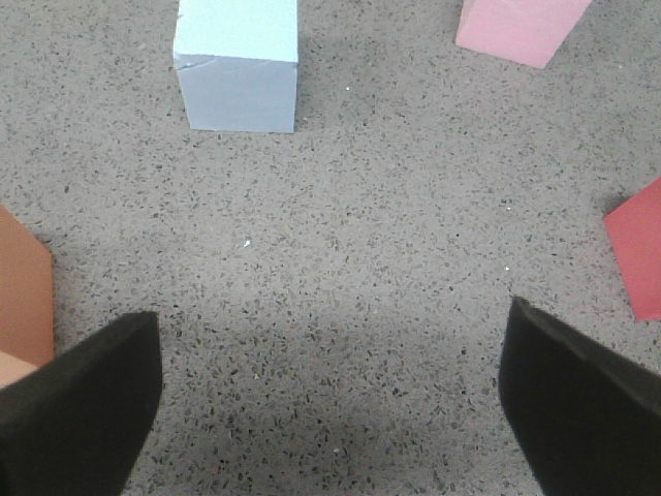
pixel [257, 183] camera range (cm) ... 28.3
camera-to-pixel [255, 327] distance (cm) ... 24.8
pixel [486, 163]/pixel [274, 371] farther from lens ... pixel [486, 163]
viewer distance to pixel [91, 141] (cm) ... 28.2
